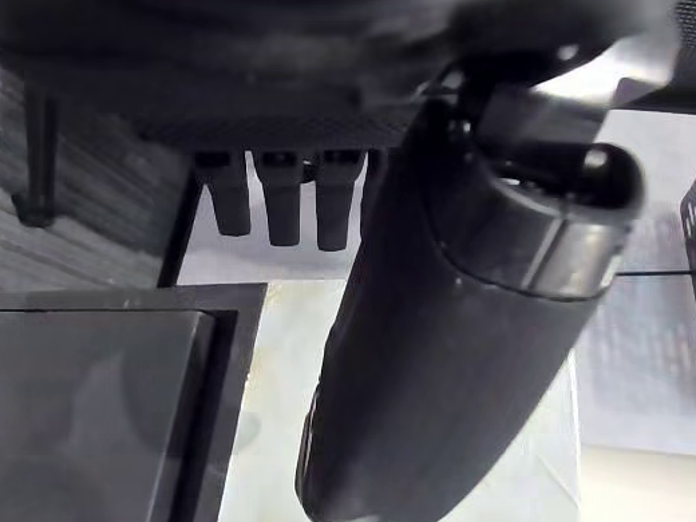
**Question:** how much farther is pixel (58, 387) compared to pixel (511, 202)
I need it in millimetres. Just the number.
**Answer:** 252

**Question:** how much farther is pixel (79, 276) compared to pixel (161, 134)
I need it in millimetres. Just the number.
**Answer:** 712

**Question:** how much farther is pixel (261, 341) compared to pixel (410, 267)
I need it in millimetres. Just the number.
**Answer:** 191

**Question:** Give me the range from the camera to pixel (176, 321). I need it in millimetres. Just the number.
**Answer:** 284

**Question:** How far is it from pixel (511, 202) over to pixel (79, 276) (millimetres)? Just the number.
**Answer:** 907

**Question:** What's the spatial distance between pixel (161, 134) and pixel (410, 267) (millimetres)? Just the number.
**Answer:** 47

